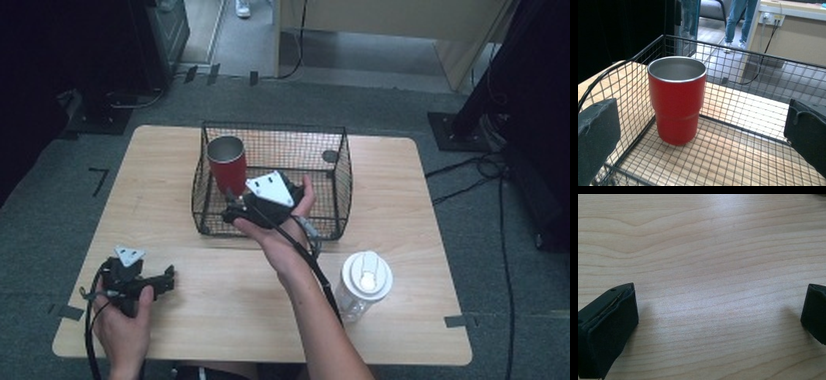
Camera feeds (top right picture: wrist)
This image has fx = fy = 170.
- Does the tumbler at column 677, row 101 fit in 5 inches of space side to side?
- yes
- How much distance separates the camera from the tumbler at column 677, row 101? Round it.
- about 23 centimeters
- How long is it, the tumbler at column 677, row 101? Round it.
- about 15 centimeters
